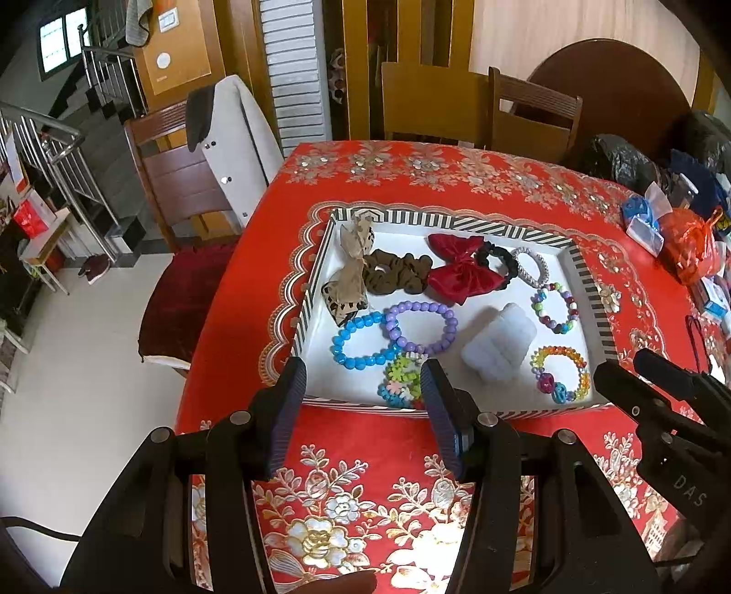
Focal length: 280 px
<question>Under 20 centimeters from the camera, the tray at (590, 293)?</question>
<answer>no</answer>
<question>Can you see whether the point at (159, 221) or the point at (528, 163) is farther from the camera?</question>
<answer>the point at (159, 221)</answer>
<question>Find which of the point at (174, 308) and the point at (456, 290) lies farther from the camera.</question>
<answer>the point at (174, 308)</answer>
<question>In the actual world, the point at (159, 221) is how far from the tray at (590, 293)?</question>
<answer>109.3 centimeters</answer>
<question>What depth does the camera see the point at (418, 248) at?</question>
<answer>33.3 centimeters</answer>
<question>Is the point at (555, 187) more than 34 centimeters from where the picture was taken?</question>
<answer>yes</answer>
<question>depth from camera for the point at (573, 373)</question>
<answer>23.2 centimeters</answer>
